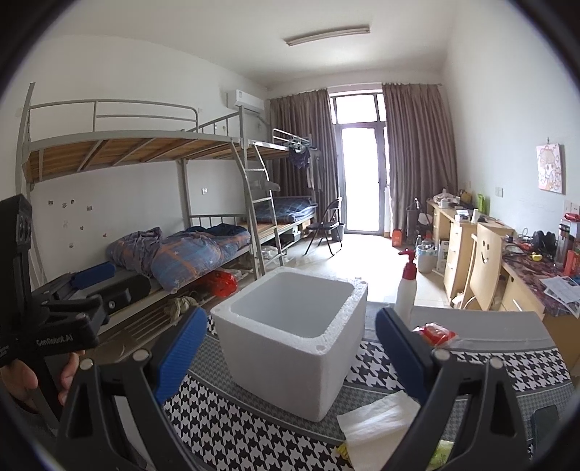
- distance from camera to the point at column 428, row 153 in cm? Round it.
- 286 centimeters.
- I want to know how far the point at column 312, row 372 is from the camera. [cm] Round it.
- 21 centimeters.
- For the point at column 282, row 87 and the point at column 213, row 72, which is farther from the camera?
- The point at column 282, row 87.
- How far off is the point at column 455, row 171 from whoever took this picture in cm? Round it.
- 270 centimeters.
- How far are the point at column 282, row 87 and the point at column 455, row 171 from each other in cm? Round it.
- 348 centimeters.
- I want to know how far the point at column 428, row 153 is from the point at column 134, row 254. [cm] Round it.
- 410 centimeters.
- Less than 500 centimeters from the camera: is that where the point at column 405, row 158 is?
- Yes.
